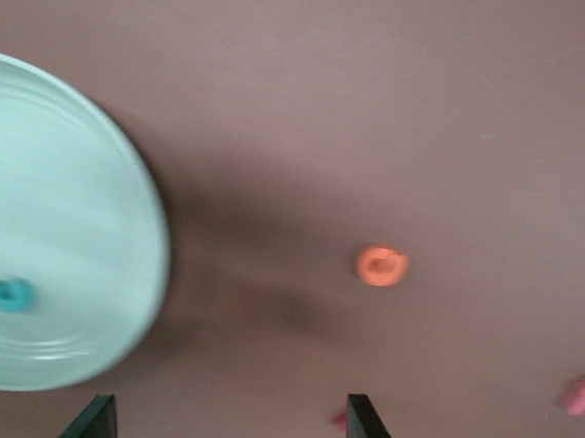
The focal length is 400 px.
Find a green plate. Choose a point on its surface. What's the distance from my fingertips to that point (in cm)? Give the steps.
Where the fingertips would meet: pixel (232, 403), depth ≈ 16.4 cm
Green plate: pixel (45, 238), depth ≈ 24.5 cm
Ahead = object depth - fingertip depth = 24.5 - 16.4 = 8.1 cm
Right of the fingertips ≈ -12.0 cm
Down from the fingertips ≈ -7.1 cm
Distance = √(ahead² + right² + down²) = √(8.1² + (-12.0)² + (-7.1)²) = 16.1 cm
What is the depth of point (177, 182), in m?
0.24
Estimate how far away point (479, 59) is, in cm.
21.7
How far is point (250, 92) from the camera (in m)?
0.22
